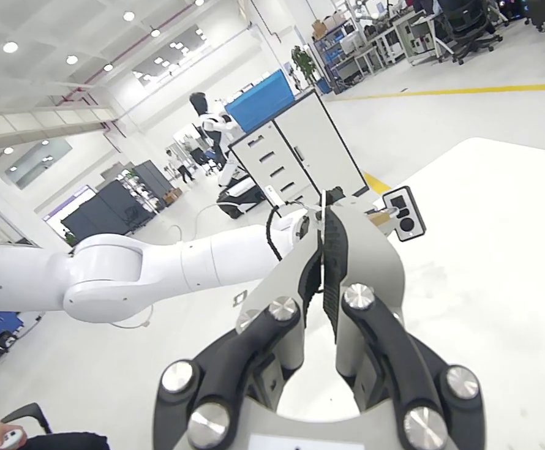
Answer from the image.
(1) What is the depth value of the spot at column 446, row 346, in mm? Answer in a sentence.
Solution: From where the picture was taken, the spot at column 446, row 346 is about 314 mm away.
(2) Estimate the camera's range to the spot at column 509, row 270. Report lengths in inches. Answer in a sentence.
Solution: From where the picture was taken, the spot at column 509, row 270 is about 13 in away.
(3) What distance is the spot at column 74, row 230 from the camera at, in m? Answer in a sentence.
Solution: Looking through the camera, the spot at column 74, row 230 is about 5.14 m away.
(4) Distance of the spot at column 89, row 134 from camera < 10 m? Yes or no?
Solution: Yes.
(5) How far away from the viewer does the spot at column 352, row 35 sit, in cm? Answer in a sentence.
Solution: From where the picture was taken, the spot at column 352, row 35 is about 521 cm away.
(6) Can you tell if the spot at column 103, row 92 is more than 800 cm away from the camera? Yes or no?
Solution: No.
